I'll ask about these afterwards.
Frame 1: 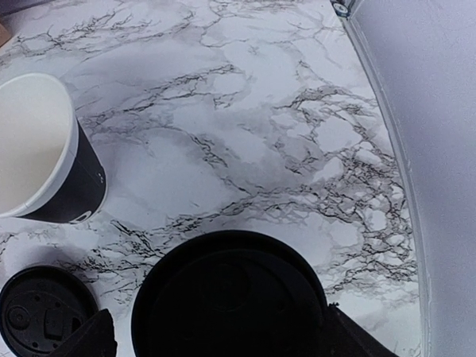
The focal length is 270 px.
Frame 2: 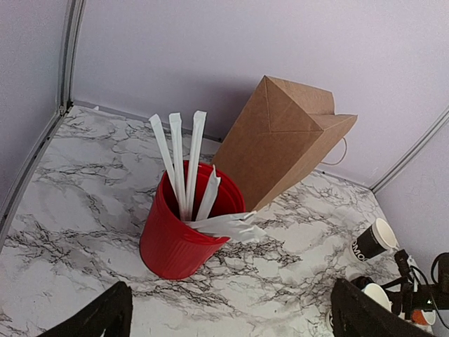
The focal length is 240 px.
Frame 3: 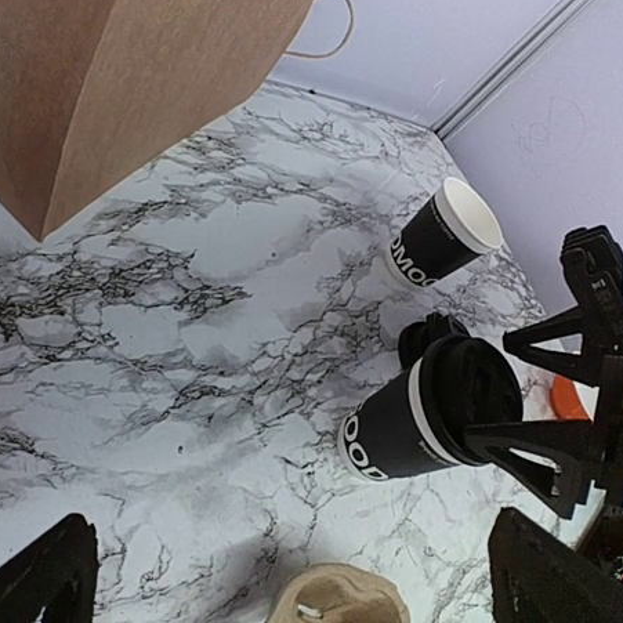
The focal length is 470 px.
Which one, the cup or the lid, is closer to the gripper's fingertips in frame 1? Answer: the lid
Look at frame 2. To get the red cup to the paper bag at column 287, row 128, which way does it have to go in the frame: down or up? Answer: up
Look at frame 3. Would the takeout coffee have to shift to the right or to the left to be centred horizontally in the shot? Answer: left
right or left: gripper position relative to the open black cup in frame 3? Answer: left
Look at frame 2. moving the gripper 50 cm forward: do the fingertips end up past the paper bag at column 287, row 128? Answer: yep
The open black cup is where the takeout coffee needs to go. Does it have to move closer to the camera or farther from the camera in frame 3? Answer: farther
